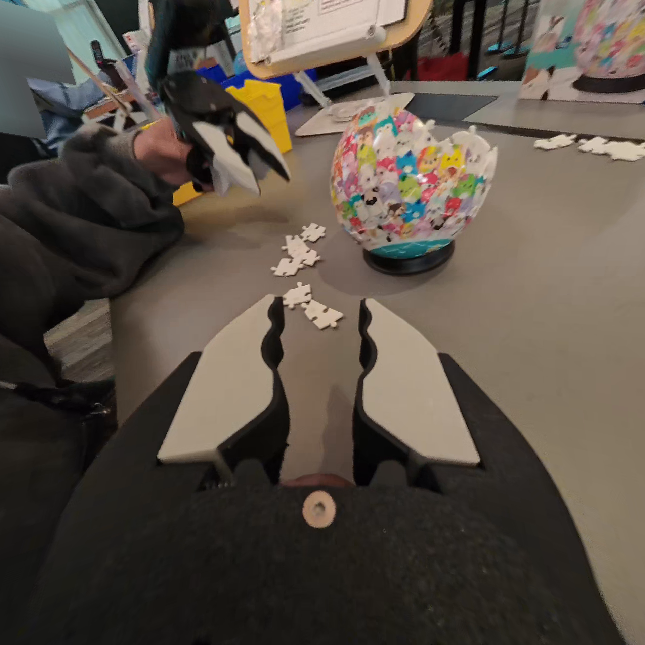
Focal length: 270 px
From the camera, how far is the half-built puzzle ball at <412, 181>? In inches, please.

7 in

From the camera, how far is the point at <222, 409>? In inches, please.

3 in

From the camera, how far is the point at <461, 160>? In inches, please.

7 in

From the camera, how far is the point at <344, 175>? In inches, please.

8 in

From the camera, how far is the point at <89, 539>? In inches, please.

2 in

From the camera, how far is the point at <631, 602>? In inches, please.

4 in

